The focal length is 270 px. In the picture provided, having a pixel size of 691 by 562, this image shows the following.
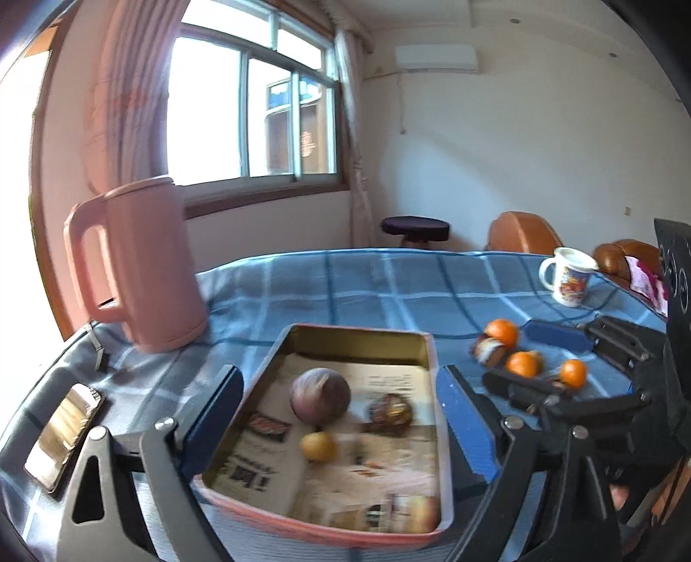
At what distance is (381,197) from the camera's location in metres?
2.51

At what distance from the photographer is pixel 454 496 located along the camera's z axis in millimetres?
134

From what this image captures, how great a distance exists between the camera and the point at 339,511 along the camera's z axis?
13.5 cm

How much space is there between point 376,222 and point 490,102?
5.705ft

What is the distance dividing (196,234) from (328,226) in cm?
123.0

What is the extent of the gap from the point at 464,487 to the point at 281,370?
204 millimetres

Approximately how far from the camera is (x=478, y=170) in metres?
1.98

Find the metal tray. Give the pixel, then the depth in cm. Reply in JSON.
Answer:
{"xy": [426, 346], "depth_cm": 25.1}

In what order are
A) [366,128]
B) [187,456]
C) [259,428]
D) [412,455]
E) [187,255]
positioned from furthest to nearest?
[366,128] → [187,255] → [259,428] → [412,455] → [187,456]

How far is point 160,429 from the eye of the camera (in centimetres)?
6.4

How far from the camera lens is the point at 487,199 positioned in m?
2.05

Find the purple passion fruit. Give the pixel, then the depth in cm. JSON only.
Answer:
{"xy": [320, 400], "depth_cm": 19.0}

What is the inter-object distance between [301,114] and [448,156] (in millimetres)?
1386

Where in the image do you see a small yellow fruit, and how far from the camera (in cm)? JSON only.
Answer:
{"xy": [318, 446], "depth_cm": 16.8}

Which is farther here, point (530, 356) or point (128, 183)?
point (128, 183)

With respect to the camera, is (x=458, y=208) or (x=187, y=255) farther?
(x=458, y=208)

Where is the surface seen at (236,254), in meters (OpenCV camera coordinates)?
(-0.533, -0.215, 1.302)

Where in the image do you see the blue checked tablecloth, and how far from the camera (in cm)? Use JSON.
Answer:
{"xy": [389, 285], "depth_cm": 42.1}

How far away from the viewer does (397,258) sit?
45.4cm

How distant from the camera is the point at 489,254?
1.527ft

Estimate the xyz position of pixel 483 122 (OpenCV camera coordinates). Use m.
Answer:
(1.333, -1.579, 1.745)
